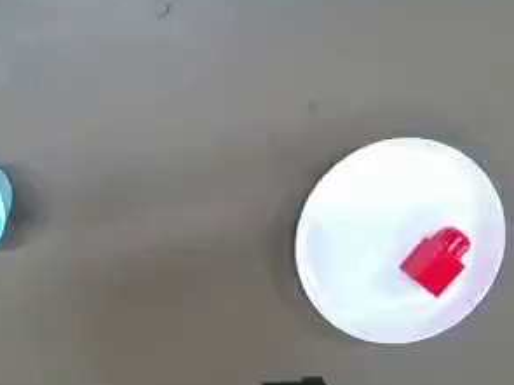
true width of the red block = 1.5 in
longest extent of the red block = 2.2 in
